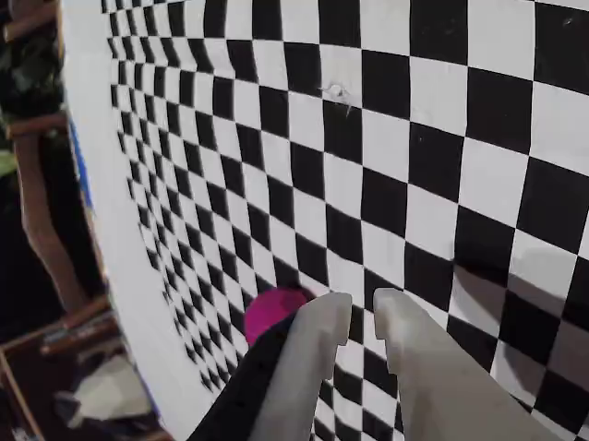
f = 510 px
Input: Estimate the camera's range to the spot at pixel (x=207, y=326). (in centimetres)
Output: The camera is 35.9 centimetres from the spot at pixel (x=207, y=326).
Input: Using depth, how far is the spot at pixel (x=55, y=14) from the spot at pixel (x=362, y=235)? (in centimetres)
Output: Best guess: 56.4 centimetres.
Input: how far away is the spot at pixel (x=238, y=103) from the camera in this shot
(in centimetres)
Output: 21.8 centimetres or so.
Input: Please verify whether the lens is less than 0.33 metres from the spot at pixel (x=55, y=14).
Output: no
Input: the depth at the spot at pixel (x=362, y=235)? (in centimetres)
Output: That's 17.9 centimetres.
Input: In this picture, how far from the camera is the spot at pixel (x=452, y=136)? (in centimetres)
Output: Estimated at 13.3 centimetres.
